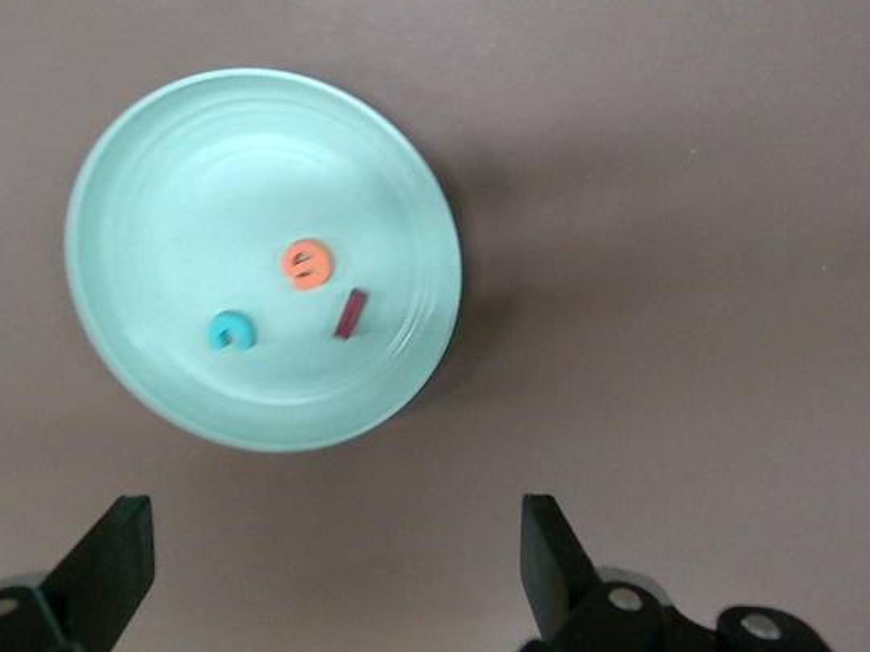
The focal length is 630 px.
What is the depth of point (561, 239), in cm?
31.7
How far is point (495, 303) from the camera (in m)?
0.330
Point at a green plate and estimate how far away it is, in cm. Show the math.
Position in the image: (232, 165)
Edges: (66, 259), (459, 259)
Size in pixels = 459 - 66 = 393 px
Physical size ≈ 19.7 cm
Depth = focal length · physical size / size in pixels = 630 · 19.7 / 393 = 31.6 cm
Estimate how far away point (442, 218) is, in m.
0.295
